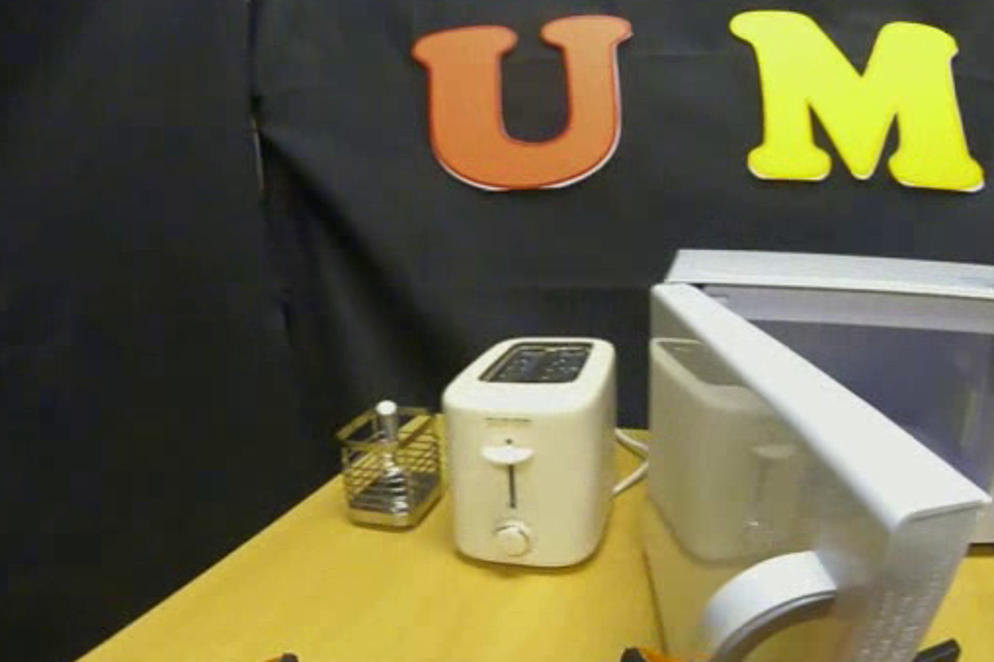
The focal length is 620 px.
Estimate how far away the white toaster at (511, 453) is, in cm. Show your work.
True size ≈ 12.5 cm
Edges: (448, 453), (614, 453)
Size in pixels = 614 − 448 = 166 px
Depth = focal length × true size ÷ size in pixels = 620 × 12.5 ÷ 166 = 46.7 cm
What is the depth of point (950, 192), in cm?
59.9
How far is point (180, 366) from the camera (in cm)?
76.5
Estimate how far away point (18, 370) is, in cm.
60.8
